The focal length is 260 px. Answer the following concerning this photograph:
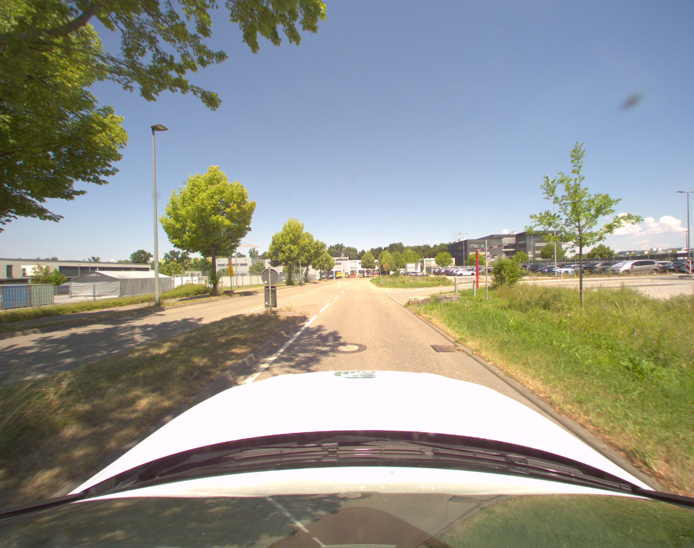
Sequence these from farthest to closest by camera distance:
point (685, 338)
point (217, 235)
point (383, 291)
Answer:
point (383, 291), point (217, 235), point (685, 338)

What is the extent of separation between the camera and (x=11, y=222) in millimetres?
7509

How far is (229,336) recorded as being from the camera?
5.71 meters

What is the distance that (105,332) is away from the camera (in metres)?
6.78

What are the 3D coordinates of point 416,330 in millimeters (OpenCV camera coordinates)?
(1723, 1523, 6941)

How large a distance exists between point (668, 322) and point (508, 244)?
367 inches

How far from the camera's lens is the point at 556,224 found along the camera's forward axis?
24.5 feet

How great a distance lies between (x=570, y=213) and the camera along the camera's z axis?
6873mm

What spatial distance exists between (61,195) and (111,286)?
152 feet

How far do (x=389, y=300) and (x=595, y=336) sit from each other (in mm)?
10596

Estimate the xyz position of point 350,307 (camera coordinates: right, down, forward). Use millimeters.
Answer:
(-55, 1613, 12083)

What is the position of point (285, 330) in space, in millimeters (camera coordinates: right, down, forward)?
(-1697, 1464, 6660)

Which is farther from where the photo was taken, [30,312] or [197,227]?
[197,227]

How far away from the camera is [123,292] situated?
4298 centimetres

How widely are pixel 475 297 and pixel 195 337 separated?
461 inches

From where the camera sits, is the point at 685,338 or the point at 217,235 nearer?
the point at 685,338

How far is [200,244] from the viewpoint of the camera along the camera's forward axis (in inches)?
587

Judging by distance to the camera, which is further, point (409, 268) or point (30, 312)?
point (409, 268)

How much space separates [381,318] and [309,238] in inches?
1432

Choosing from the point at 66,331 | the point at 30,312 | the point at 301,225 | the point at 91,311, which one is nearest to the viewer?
the point at 66,331

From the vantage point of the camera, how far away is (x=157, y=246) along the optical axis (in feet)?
38.7

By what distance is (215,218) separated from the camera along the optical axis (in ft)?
49.3

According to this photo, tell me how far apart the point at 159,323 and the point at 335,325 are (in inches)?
221
